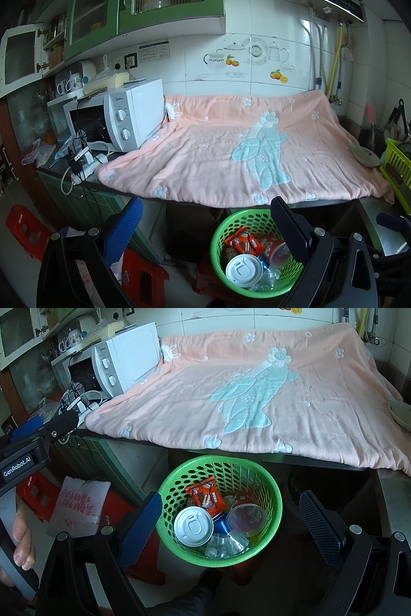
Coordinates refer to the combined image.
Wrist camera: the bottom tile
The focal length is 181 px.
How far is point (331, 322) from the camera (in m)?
0.52
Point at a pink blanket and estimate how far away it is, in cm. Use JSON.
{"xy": [259, 390], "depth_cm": 54.4}
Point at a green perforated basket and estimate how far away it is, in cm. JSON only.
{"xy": [267, 478], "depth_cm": 38.6}
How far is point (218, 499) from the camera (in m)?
0.42
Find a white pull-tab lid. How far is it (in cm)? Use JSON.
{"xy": [193, 526], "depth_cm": 37.7}
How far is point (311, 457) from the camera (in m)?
0.33
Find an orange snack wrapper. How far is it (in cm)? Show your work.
Location: (205, 492)
Endpoints: (194, 504), (220, 493)
Apparent span = √((220 − 194)² + (504 − 493)²) = 28 px
True span ≈ 6.8 cm
Distance = focal length × true span / apparent span = 181 × 6.8 / 28 = 44.0 cm
